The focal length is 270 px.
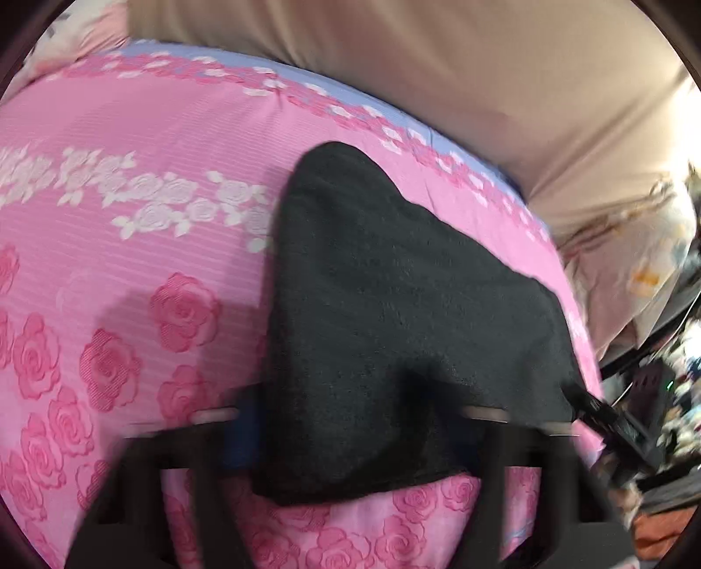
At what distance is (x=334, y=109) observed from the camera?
0.322 m

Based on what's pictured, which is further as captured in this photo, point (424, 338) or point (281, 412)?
point (424, 338)

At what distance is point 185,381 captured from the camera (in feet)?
0.329

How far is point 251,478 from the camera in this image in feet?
0.297

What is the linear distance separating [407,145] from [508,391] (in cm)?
36.8

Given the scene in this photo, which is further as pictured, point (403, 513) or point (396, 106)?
point (396, 106)

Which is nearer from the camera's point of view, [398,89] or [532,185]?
[398,89]

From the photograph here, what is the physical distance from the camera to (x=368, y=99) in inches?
15.86

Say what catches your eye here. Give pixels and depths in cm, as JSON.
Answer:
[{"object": "dark grey pants", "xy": [386, 315], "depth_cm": 15.3}, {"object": "pink rose-patterned bed", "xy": [132, 245], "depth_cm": 11.1}]

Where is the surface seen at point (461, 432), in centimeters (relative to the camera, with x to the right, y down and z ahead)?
(3.7, 4.6, 7.7)

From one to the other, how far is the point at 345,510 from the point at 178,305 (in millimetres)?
130

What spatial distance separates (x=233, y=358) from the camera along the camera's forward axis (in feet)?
0.386

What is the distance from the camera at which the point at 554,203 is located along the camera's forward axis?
55.6cm

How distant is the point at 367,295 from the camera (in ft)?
0.504

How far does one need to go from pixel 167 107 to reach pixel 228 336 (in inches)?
9.55

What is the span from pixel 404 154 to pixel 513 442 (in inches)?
14.85

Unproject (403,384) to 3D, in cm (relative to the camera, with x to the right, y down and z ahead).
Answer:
(2.8, 4.7, 13.5)

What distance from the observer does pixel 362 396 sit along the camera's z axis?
0.121 meters
